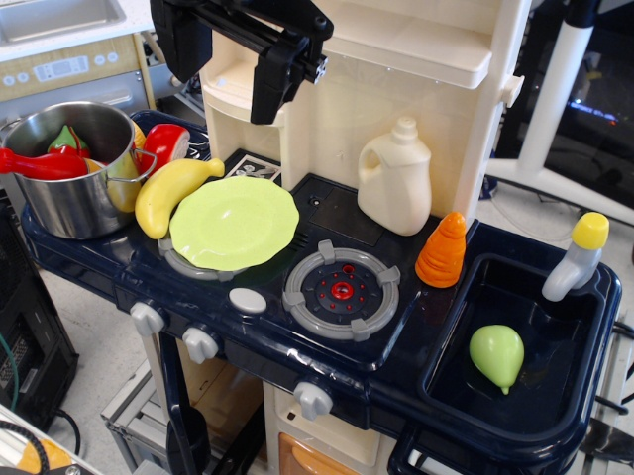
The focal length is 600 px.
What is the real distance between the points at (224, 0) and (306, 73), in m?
0.047
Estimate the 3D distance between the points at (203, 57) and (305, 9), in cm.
8.6
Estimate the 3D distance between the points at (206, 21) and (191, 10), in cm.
0.9
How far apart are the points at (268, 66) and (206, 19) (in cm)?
4.3
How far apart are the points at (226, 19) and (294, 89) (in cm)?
4.9
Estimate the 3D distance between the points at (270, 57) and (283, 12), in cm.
2.0
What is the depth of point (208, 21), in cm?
28.4
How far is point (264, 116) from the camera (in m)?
0.298
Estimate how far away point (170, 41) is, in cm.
29.5
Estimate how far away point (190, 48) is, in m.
0.310
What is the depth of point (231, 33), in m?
0.282
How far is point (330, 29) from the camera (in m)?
0.256
